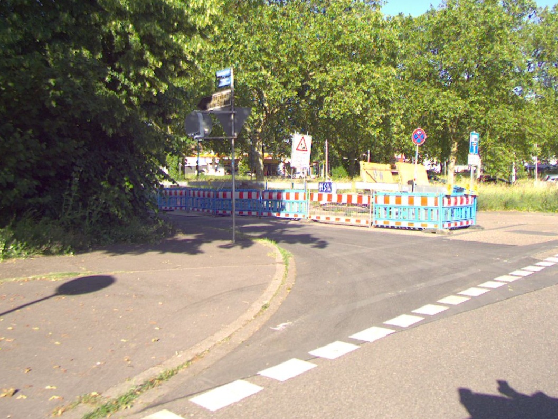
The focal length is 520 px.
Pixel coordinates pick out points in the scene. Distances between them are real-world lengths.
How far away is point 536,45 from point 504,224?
31.4 m

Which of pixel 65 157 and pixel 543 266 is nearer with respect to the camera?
pixel 543 266

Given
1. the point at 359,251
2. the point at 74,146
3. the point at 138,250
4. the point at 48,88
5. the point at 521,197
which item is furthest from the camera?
the point at 521,197

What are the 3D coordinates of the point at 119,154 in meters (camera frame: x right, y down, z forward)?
(-3.49, -1.16, 11.10)

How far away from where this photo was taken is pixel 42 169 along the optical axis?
383 inches

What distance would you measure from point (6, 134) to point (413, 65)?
38876mm

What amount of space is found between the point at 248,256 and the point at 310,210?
1331 centimetres

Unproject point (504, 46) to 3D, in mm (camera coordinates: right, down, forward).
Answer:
(16659, -11687, 40062)

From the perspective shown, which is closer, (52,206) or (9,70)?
(9,70)

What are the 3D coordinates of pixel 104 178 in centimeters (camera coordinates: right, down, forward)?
(-384, -64, 1123)

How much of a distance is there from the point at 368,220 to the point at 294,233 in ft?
12.3

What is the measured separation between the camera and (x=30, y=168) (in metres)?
9.86

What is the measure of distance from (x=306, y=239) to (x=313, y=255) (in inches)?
109

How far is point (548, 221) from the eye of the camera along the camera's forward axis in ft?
61.7

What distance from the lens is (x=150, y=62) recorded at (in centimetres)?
1020

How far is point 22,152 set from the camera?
8816 mm

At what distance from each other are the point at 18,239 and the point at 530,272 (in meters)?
8.17

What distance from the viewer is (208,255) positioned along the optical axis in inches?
359

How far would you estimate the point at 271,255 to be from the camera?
9.86 m

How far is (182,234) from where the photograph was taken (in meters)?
12.1

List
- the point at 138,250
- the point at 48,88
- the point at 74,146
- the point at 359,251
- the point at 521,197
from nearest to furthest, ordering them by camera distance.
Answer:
1. the point at 48,88
2. the point at 138,250
3. the point at 74,146
4. the point at 359,251
5. the point at 521,197

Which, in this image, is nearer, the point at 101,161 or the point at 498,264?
the point at 498,264

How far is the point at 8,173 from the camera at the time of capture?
8.72 m
